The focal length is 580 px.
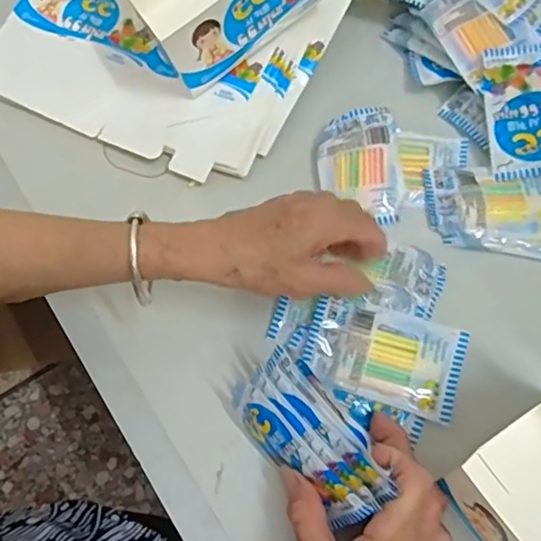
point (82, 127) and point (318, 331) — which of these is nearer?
point (318, 331)

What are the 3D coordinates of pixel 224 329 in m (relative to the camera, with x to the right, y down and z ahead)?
(-0.034, 0.043, 0.420)

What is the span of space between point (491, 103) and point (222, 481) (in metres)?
0.355

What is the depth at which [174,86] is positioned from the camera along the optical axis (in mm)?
494

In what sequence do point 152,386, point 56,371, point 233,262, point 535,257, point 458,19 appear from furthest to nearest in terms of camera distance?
point 56,371
point 458,19
point 535,257
point 152,386
point 233,262

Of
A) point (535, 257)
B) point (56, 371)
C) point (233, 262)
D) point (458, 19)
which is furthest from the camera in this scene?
point (56, 371)

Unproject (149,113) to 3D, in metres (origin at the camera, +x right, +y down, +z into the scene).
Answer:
(-0.102, -0.131, 0.486)

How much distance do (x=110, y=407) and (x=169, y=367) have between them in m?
0.050

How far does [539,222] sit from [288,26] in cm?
25.0

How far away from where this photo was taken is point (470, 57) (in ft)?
1.595

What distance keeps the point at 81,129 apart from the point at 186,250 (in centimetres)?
22.7

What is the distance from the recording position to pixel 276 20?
0.465 m

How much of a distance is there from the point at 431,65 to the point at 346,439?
1.113 ft

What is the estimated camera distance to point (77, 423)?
100.9 cm

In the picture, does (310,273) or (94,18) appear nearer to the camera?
(310,273)

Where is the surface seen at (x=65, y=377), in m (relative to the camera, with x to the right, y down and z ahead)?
(-0.385, 0.200, 1.046)

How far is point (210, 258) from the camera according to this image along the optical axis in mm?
326

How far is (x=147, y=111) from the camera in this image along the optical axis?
0.487 m

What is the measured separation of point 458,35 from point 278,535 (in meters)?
0.410

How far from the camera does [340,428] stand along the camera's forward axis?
33.1 centimetres

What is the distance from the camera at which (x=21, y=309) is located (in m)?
0.791

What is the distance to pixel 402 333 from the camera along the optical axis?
0.403 m

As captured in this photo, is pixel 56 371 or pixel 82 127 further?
pixel 56 371
